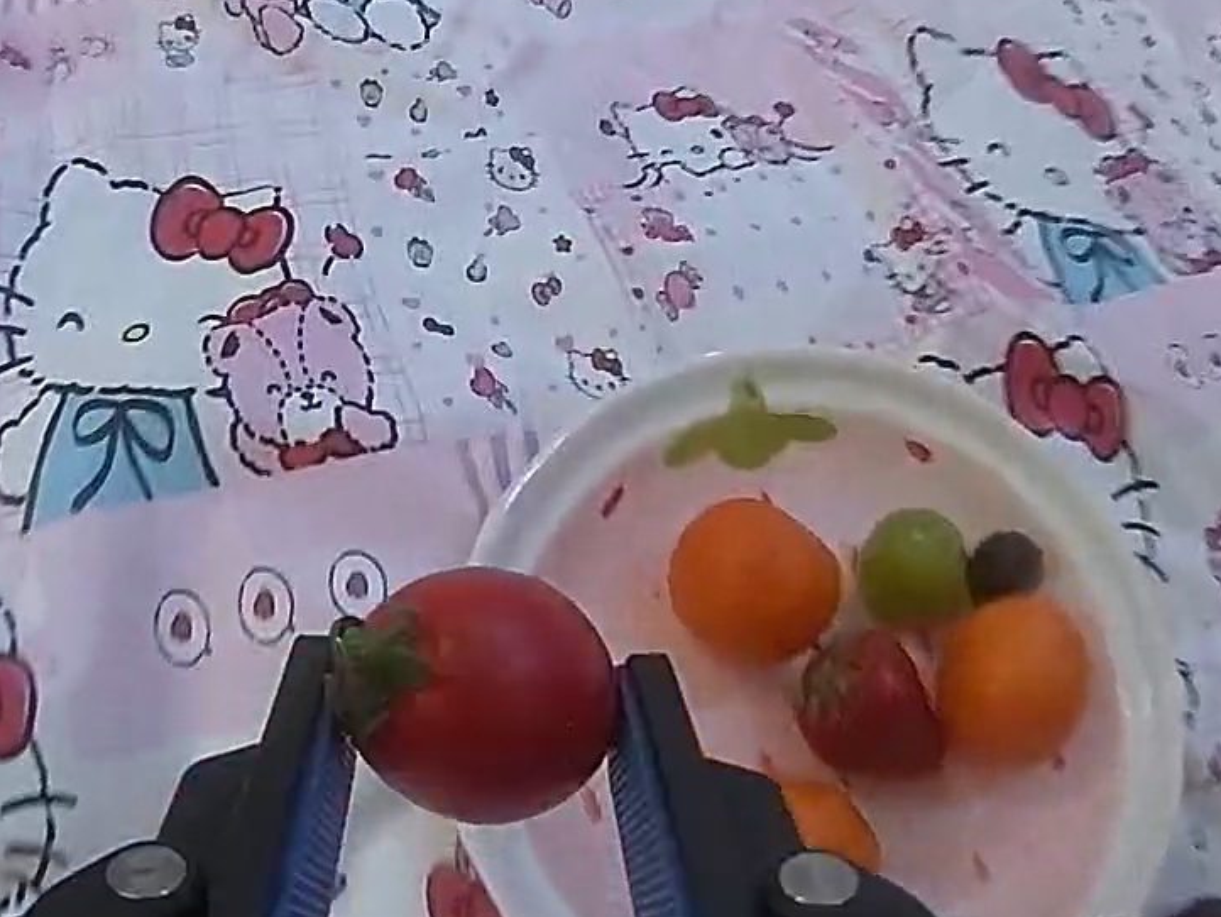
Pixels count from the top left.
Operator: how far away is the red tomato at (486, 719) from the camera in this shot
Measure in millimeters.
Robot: About 103 mm
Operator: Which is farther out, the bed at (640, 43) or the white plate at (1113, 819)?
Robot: The bed
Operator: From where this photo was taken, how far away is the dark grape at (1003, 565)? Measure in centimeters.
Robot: About 25.4 cm
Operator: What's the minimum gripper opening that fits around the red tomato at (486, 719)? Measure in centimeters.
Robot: About 2.9 cm
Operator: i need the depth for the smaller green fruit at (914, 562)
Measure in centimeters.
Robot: About 25.5 cm
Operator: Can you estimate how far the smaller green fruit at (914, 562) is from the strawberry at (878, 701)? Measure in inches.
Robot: About 1.7 in
